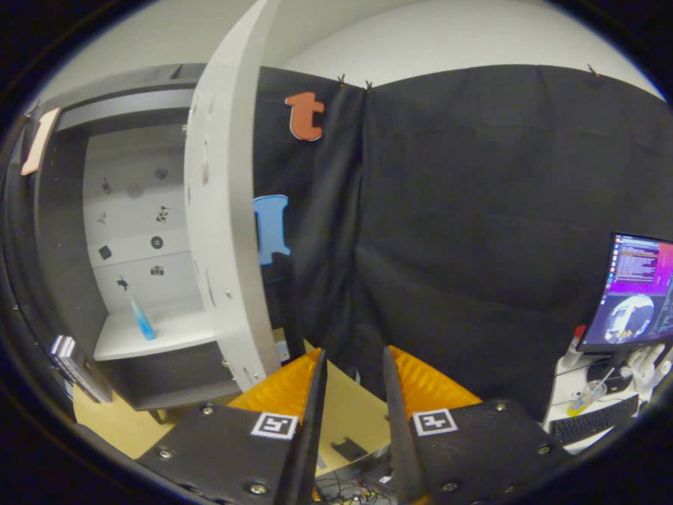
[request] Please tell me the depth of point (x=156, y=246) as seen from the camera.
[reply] 618 mm.
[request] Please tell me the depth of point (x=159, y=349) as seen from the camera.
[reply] 411 mm.
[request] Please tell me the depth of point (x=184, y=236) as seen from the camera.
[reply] 671 mm.
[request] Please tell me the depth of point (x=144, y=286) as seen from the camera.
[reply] 599 mm.
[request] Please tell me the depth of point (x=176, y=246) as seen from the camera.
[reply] 659 mm.
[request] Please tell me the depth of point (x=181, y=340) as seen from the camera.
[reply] 460 mm.
